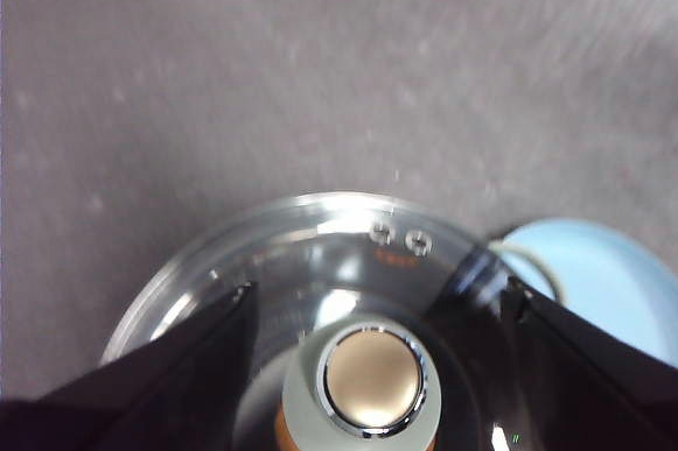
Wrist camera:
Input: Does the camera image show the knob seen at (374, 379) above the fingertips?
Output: no
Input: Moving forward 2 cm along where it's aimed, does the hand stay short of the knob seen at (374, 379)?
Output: yes
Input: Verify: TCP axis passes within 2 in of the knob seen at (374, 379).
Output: no
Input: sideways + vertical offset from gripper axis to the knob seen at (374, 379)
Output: 0.3 cm left, then 7.3 cm down
